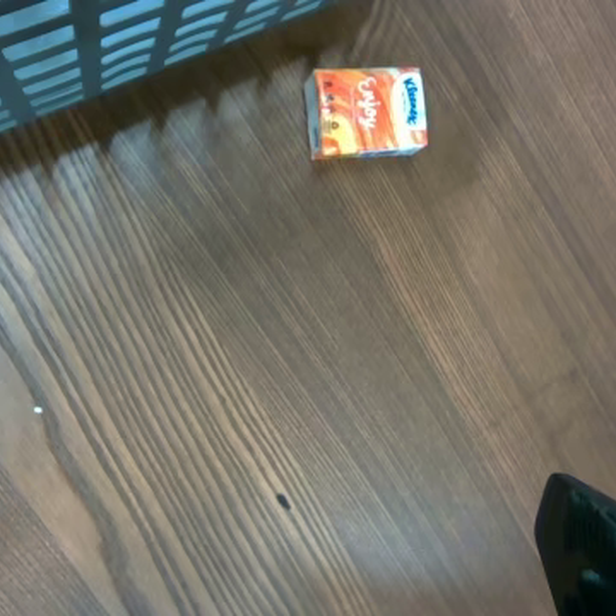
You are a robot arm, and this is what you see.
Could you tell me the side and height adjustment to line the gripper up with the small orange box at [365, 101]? Right by 65 mm, then up by 36 mm
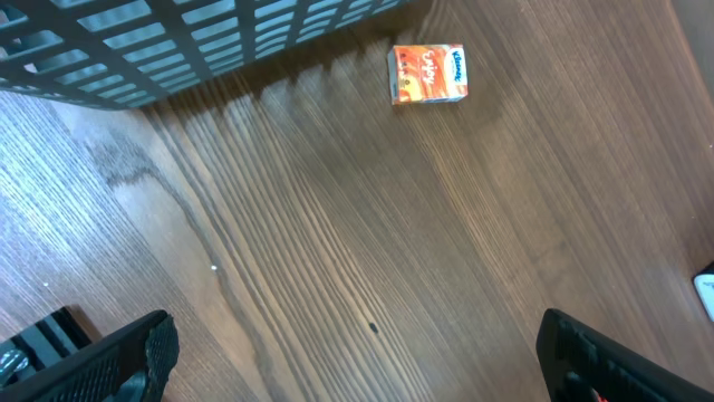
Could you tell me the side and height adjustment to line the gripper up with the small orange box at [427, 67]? Right by 67 mm, then up by 35 mm
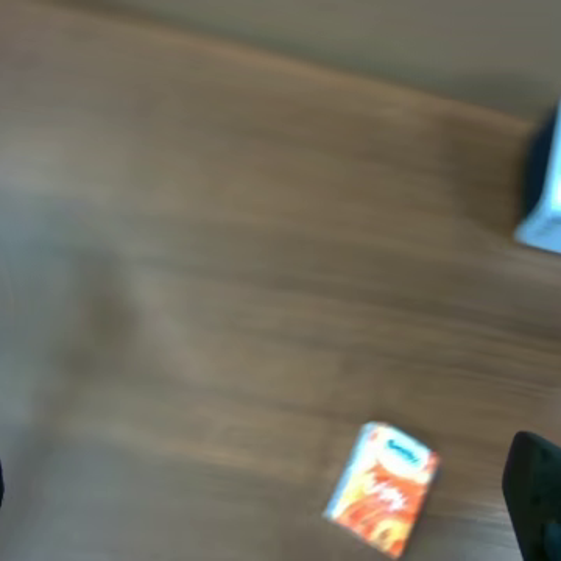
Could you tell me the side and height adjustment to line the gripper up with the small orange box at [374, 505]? Right by 83 mm, then down by 214 mm
